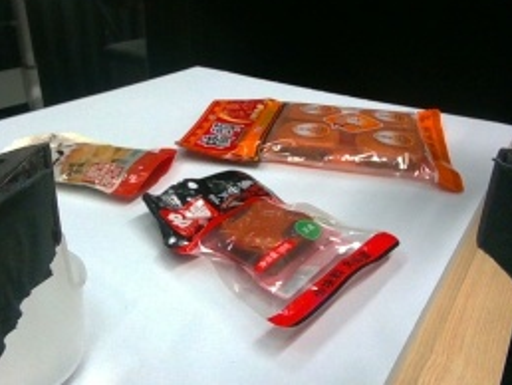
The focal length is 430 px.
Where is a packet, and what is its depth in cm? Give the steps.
Position in the image: (350, 139)
Opposite edges: (201, 116), (446, 151)
Apparent size = √((446 − 201)² + (151 − 116)²) = 247 px
Real size ≈ 26.1 cm
Distance = focal length × real size ÷ apparent size = 430 × 26.1 ÷ 247 = 45.4 cm
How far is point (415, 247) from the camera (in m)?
0.296
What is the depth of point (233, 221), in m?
0.289
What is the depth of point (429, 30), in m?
1.057
